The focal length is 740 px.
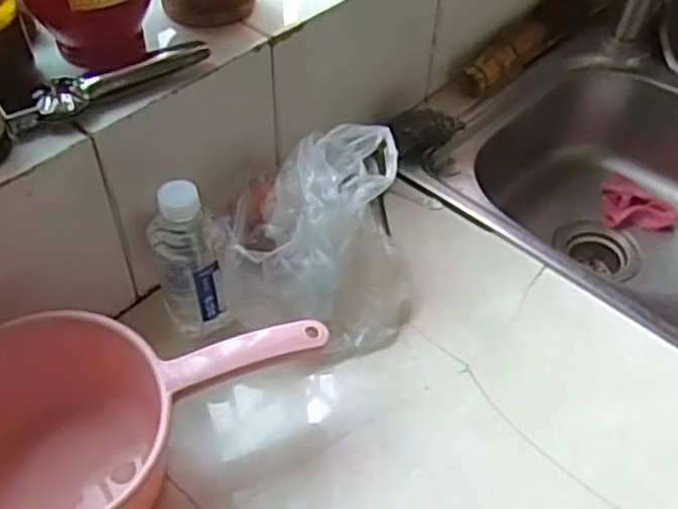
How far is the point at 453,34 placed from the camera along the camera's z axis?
796 millimetres

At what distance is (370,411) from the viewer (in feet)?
1.931

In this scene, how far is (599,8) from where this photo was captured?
936 mm

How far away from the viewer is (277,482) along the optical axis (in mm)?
553

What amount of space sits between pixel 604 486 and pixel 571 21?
0.599 m

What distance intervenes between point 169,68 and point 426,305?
0.297m

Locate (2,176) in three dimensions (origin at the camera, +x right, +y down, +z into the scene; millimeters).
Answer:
(-224, -52, 487)

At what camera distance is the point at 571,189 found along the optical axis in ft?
3.191

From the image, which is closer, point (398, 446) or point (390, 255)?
point (398, 446)

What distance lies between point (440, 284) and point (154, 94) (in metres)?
0.299

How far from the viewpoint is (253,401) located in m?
0.585

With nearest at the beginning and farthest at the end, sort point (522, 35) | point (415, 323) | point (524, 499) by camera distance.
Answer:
point (524, 499) < point (415, 323) < point (522, 35)

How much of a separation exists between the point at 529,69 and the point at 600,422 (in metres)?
0.451

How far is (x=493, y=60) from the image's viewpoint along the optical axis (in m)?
0.833

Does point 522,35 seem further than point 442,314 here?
Yes

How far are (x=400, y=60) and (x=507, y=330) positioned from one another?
1.010 feet

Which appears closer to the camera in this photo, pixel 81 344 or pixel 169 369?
pixel 169 369

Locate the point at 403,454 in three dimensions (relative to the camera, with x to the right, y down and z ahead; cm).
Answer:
(5.0, 15.5, 57.1)

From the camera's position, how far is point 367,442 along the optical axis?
574 millimetres

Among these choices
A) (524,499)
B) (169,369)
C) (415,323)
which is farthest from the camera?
(415,323)

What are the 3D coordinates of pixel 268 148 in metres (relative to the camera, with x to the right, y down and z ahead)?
(-0.063, -0.094, 0.653)

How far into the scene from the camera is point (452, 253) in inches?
27.16

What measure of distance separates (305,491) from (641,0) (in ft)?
2.211
